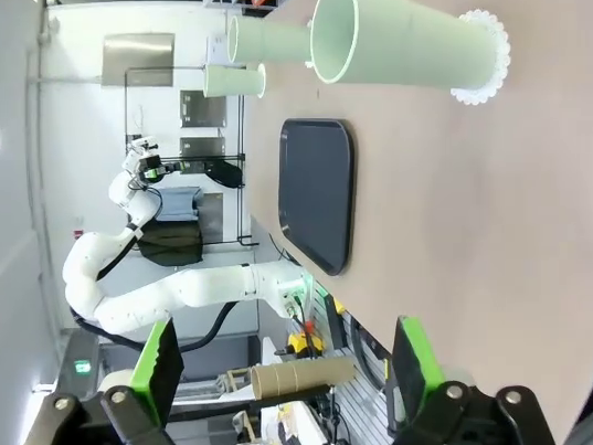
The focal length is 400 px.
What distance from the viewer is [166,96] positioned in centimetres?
416.2

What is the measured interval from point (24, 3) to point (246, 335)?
15.511ft

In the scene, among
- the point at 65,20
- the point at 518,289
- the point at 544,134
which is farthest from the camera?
the point at 65,20

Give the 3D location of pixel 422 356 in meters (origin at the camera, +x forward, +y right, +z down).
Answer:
(0.113, 0.038, 0.040)

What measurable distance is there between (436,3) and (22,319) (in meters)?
4.25

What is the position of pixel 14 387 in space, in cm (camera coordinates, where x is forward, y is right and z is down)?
(279.3, -254.9, 152.0)

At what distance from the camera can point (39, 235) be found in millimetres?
3925

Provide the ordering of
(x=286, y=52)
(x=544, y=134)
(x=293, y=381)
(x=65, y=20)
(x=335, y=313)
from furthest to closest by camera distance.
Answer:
(x=65, y=20) → (x=335, y=313) → (x=293, y=381) → (x=286, y=52) → (x=544, y=134)

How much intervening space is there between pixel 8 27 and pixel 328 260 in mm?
3852

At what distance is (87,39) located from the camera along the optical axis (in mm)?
3775

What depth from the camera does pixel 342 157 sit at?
2.081 feet

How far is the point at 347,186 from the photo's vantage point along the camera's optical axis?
2.017 feet

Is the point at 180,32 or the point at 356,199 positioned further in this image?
the point at 180,32

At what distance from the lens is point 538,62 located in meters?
0.28

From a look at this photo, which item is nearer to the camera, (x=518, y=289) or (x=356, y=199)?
(x=518, y=289)

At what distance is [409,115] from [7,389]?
3748mm

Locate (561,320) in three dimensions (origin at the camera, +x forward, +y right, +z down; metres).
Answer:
(0.276, 0.221, 0.082)

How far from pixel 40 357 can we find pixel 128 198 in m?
3.69

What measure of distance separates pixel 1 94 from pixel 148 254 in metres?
2.27

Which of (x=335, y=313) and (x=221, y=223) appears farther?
(x=221, y=223)

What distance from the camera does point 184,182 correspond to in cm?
446.1

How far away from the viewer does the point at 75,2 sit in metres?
3.69

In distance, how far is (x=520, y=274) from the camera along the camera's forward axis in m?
0.32
